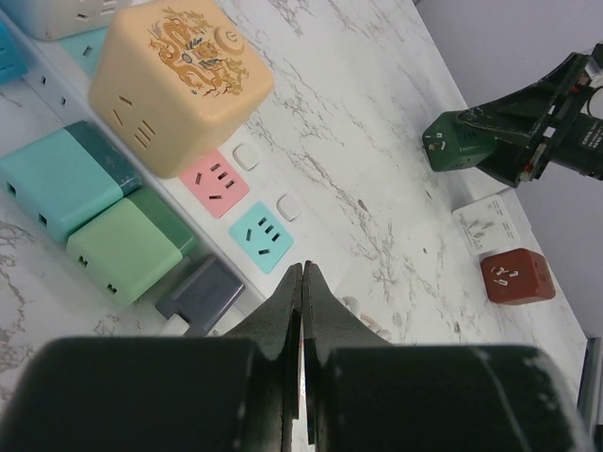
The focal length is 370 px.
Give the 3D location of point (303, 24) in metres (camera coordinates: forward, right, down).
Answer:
(0.384, -0.003, -0.212)

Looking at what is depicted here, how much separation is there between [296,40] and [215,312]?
0.292 m

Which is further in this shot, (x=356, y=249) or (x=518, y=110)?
(x=518, y=110)

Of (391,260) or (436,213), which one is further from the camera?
(436,213)

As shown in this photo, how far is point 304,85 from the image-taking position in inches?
13.72

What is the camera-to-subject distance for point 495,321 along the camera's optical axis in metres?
0.433

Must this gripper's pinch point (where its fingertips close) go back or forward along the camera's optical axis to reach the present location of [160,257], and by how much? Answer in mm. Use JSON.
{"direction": "forward", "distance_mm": 29}

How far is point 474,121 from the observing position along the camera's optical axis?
0.395m

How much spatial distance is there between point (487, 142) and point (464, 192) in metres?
0.089

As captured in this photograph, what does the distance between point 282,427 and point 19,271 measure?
0.527ft

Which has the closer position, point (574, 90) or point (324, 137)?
point (324, 137)

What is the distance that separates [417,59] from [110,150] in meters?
0.510

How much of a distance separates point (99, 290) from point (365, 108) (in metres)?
0.322

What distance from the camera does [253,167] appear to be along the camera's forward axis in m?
0.232

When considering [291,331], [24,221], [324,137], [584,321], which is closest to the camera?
[291,331]

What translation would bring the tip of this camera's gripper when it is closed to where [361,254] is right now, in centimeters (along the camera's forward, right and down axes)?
(16.9, 4.9, 0.5)

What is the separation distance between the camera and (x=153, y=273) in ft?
0.571

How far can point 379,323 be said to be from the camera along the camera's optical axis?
0.303 meters

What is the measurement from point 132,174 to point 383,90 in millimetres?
350

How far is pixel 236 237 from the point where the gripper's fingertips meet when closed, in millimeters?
70

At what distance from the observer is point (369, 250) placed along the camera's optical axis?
327mm

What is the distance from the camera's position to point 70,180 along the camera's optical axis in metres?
0.164

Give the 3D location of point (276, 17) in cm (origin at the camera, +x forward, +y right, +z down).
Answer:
(35.7, -2.9, -20.4)

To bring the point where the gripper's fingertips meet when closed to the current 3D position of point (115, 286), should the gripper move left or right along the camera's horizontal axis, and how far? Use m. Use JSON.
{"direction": "left", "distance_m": 0.086}

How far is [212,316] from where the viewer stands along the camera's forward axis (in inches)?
7.19

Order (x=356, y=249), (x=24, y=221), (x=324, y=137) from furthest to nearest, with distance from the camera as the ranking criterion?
(x=324, y=137) > (x=356, y=249) > (x=24, y=221)

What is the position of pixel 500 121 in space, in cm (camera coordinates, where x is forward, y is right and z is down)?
(38.2, 20.2, -11.1)
